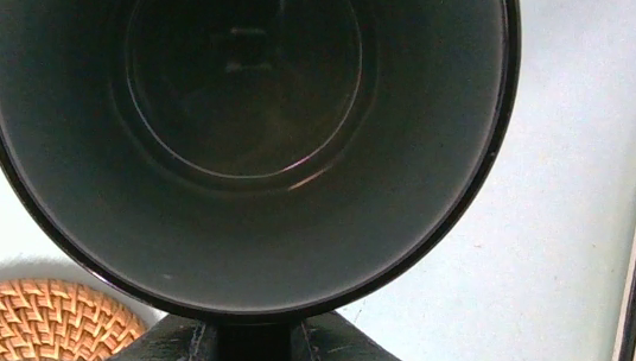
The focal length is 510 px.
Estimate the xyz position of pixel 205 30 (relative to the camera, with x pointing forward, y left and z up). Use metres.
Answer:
(0.130, 0.029, 0.038)

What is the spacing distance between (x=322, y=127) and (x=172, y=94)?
0.040 m

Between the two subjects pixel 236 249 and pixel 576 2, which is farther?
pixel 576 2

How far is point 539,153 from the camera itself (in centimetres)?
21.1

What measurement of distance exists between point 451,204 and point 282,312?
0.035m

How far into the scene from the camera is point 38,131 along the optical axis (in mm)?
89

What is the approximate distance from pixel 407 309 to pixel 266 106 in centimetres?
11.6

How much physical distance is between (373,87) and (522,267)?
0.128m

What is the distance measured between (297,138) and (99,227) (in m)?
0.059

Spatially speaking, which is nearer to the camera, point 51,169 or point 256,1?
point 51,169

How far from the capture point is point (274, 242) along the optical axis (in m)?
0.111

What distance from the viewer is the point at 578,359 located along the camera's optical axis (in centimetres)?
23.7

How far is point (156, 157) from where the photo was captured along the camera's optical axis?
12.7cm

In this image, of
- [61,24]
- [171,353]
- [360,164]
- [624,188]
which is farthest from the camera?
[624,188]

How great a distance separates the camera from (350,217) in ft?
0.361

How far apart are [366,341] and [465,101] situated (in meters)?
0.048

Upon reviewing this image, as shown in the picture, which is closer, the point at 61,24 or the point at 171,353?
the point at 171,353

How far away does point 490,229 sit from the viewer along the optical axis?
0.213 metres

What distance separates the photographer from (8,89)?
0.268 ft

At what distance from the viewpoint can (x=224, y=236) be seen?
112mm

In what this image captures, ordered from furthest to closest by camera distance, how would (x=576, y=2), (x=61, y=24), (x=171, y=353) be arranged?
1. (x=576, y=2)
2. (x=61, y=24)
3. (x=171, y=353)

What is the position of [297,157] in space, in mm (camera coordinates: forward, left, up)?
(135, 6, 6)

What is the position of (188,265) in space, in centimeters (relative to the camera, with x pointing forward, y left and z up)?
(10.0, 2.6, -1.7)
